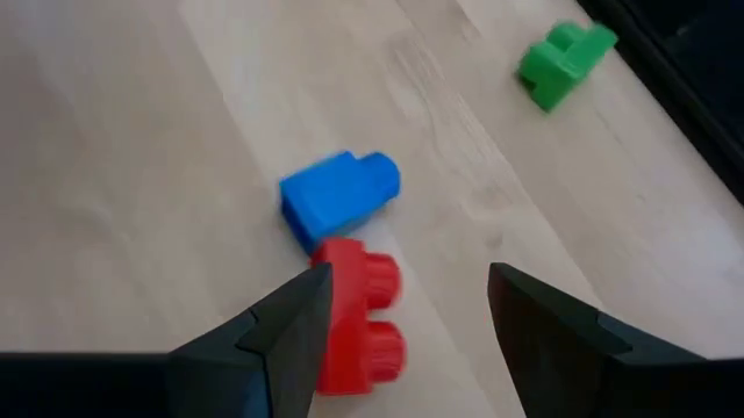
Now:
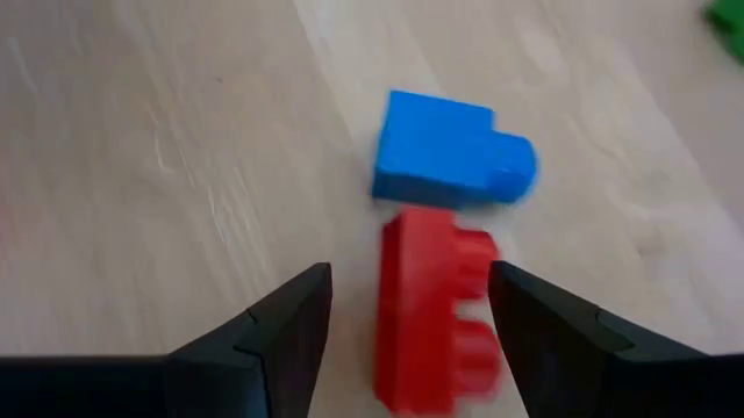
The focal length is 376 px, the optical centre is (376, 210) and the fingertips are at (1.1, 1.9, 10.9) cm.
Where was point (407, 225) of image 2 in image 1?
[328, 253]
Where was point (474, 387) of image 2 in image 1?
[386, 375]
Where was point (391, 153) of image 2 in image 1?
[311, 214]
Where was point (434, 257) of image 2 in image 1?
[350, 277]
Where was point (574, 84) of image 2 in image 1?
[432, 124]
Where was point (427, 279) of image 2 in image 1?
[345, 293]
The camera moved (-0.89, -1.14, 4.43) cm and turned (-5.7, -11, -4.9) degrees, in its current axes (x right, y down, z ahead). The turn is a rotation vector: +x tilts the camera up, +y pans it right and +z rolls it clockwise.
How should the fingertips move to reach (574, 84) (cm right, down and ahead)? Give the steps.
In image 1: (432, 124)
Lens distortion: small
Corrected for the turn = (432, 124) rotated by (5.7, 11, 4.9) degrees = (521, 87)
Parallax in x = 521 - 574 = -53 px
Pixels from centre = 521 - 376 = 145 px
Depth = (focal length × move right - pixels from centre × move ahead) / parallax = (376 × (-0.89) - 145 × 4.43) / (-53) = (-334.64 - 642.35) / (-53) = -976.99 / (-53) = 18.4 cm
Right of the camera ≈ 9.8 cm
Down from the camera ≈ -6.3 cm
Offset = (right, down, depth) - fingertips = (9.8, -6.3, 18.4) - (1.1, 1.9, 10.9) = (8.7, -8.2, 7.5) cm
Would the fingertips close on that exact spot? no
